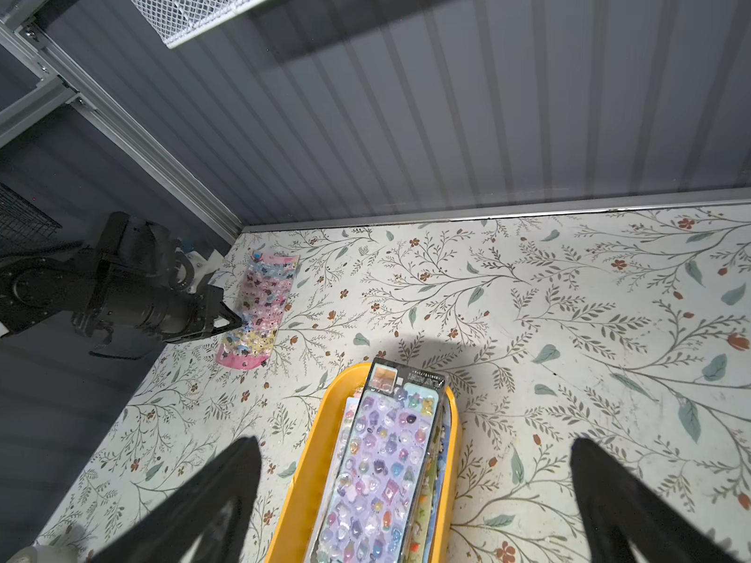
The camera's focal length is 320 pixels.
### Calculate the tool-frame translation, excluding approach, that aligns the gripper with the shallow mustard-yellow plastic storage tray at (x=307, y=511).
left by 12 centimeters / down by 26 centimeters

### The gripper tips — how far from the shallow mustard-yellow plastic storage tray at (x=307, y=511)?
32 centimeters

